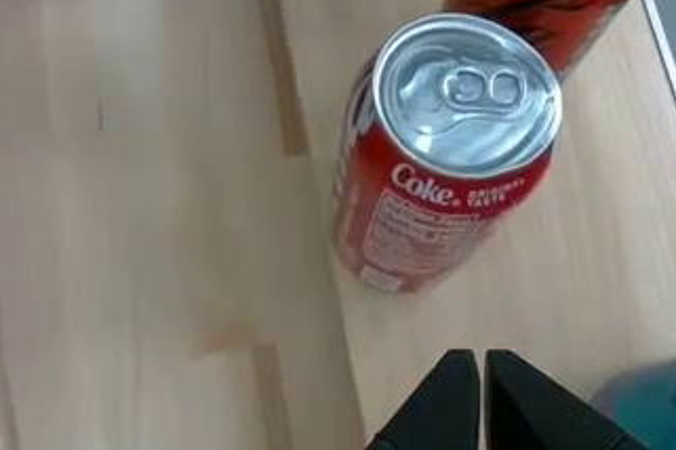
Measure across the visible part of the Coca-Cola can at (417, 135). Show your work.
Physical size: about 5.8 cm
Edges: (360, 78), (500, 217)
Size in pixels = sqrt((500 - 360)^2 + (217 - 78)^2) = 197 px
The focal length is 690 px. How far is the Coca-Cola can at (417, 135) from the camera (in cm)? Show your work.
Depth = focal length * physical size / size in pixels = 690 * 5.8 / 197 = 20.3 cm
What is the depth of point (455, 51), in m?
0.20
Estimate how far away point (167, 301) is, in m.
0.33
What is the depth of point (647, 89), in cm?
36.6
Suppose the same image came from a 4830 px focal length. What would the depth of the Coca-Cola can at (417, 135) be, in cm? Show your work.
Depth = focal length * physical size / size in pixels = 4830 * 5.8 / 197 = 142.2 cm
